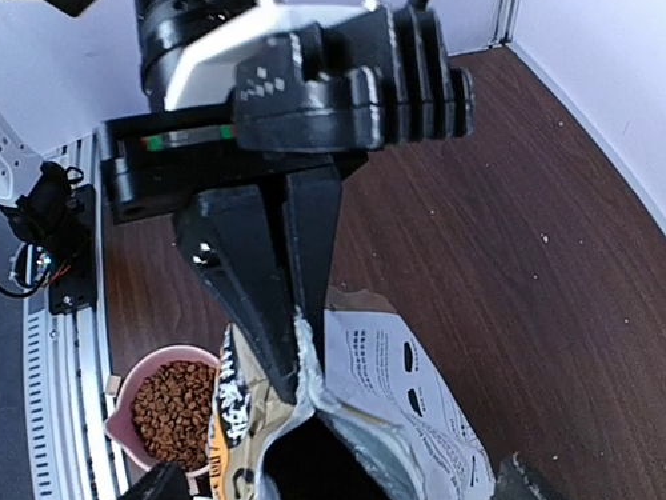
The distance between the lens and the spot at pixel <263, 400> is 16.3cm.
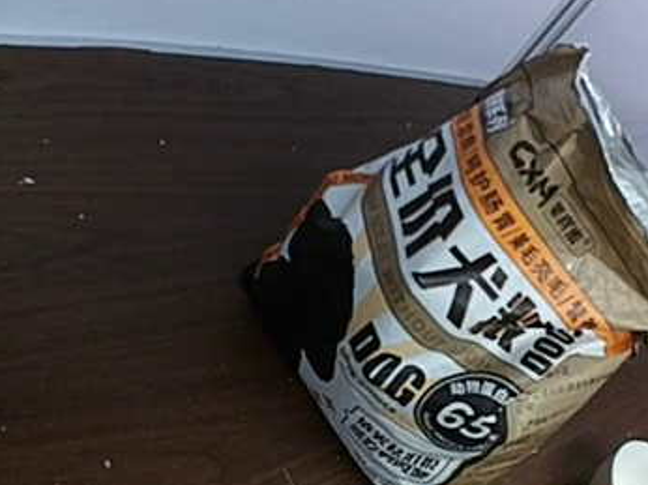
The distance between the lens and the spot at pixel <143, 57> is 63.5cm.
